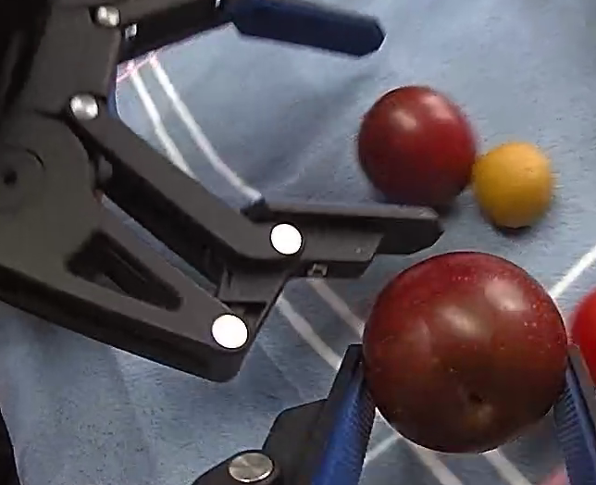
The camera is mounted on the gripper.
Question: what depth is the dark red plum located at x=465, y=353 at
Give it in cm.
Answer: 9.5

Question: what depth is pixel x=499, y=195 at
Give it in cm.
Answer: 16.0

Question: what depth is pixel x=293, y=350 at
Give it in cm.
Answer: 17.3

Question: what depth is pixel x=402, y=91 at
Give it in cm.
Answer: 17.3

